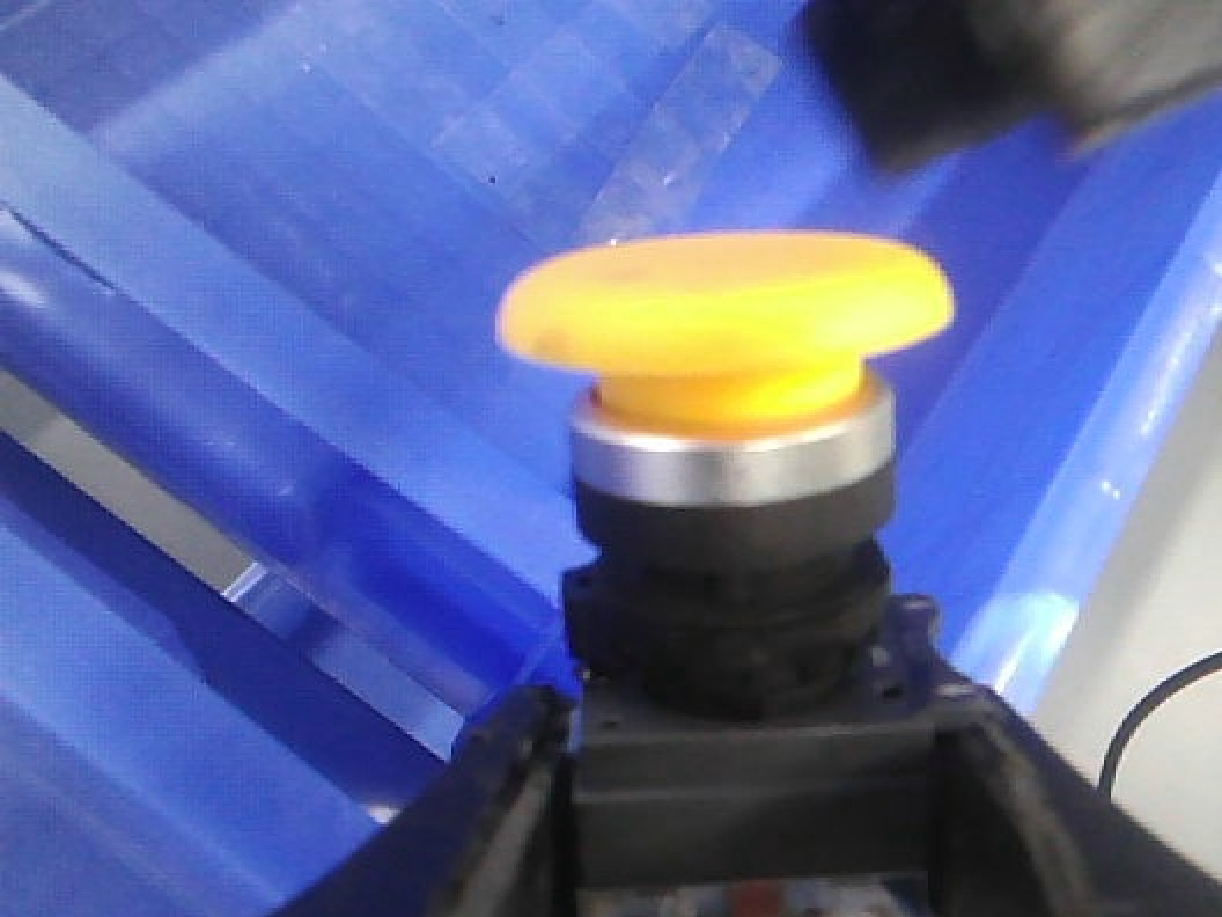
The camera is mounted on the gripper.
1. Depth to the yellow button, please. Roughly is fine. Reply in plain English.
The estimated depth of the yellow button from the camera is 4 in.
